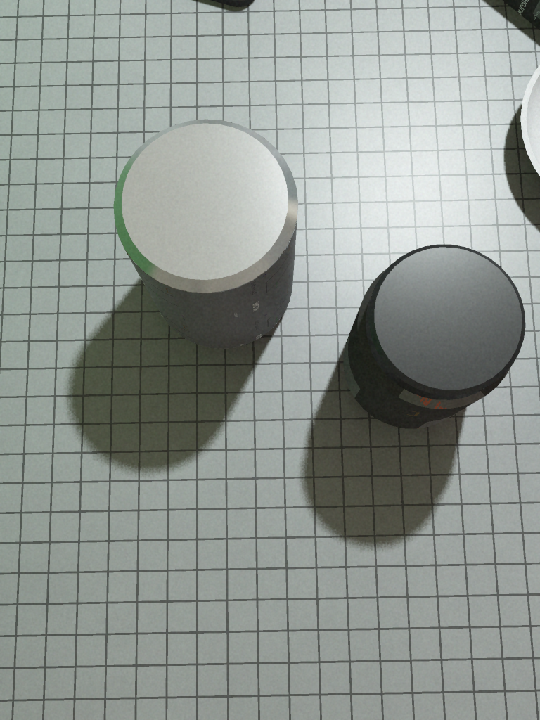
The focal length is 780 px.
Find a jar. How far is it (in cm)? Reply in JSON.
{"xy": [433, 336], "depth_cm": 31.1}
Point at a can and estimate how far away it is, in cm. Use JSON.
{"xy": [211, 230], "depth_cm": 30.7}
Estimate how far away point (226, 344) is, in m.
0.397
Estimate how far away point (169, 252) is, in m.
0.305
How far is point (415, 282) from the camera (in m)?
0.315
